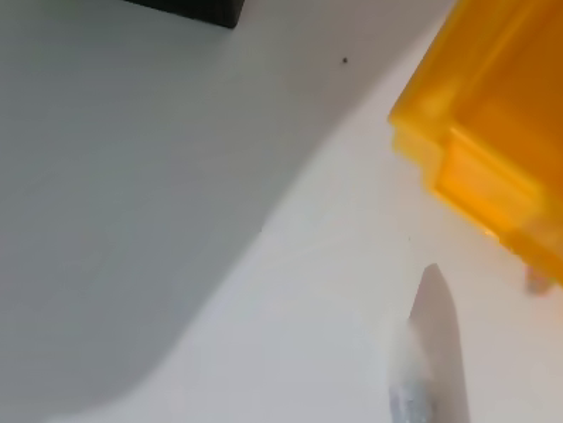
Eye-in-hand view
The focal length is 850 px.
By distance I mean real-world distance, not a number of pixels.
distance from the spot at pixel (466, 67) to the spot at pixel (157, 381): 5.1in
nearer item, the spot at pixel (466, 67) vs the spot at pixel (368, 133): the spot at pixel (466, 67)
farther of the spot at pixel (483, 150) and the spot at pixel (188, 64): the spot at pixel (188, 64)
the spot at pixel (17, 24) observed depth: 11.5in
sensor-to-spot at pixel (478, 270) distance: 10.6in
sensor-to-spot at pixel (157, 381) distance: 10.2in
